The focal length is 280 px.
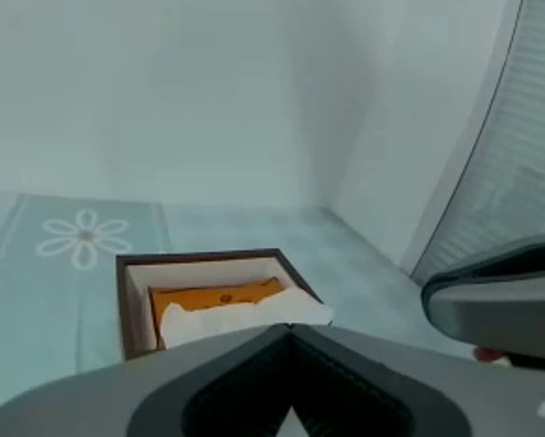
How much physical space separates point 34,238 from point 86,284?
136mm

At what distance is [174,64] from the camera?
46.2 cm

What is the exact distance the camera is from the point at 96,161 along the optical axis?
490mm

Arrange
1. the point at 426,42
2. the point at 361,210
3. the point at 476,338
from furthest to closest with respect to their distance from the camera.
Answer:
1. the point at 361,210
2. the point at 426,42
3. the point at 476,338

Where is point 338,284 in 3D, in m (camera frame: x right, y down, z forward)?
(0.120, 0.123, 0.502)

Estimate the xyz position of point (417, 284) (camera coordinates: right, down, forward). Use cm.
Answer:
(31.4, 15.0, 56.7)

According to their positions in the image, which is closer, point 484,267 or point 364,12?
point 484,267

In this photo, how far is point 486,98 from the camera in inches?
17.18

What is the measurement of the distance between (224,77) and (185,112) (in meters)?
0.104

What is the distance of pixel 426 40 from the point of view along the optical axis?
53.1 cm

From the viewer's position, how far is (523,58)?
0.369 m

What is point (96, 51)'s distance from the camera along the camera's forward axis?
1.293 ft

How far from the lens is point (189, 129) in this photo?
0.539 m

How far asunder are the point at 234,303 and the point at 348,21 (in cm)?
63.5

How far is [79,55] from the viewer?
386mm

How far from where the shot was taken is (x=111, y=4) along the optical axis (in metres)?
0.363

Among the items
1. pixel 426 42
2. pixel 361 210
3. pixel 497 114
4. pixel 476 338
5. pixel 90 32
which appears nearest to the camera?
pixel 476 338

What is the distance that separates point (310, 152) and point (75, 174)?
52.5 centimetres

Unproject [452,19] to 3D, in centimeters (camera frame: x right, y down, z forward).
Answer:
(39.8, -44.2, 46.6)

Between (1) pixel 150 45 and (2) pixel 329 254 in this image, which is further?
(2) pixel 329 254

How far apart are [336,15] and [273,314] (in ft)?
2.037

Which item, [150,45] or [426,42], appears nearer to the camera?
[150,45]

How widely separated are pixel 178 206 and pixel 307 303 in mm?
411
